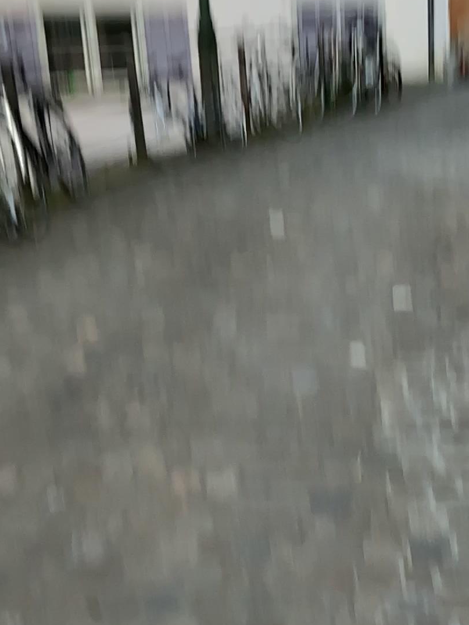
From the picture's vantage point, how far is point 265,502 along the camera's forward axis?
251 centimetres

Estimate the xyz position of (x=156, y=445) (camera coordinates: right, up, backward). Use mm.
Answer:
(-237, -404, -2847)

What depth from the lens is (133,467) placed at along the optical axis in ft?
8.93

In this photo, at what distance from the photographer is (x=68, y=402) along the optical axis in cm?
318

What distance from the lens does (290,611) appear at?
2054 mm

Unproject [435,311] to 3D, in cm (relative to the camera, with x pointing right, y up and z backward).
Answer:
(84, 1, -387)

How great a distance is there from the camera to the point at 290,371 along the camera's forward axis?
132 inches

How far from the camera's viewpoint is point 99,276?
456cm

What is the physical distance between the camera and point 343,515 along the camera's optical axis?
2418mm

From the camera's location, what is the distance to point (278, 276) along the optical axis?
4.44 metres

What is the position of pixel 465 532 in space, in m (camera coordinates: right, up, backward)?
(0.57, -0.54, -2.29)

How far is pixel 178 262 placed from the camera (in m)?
4.71
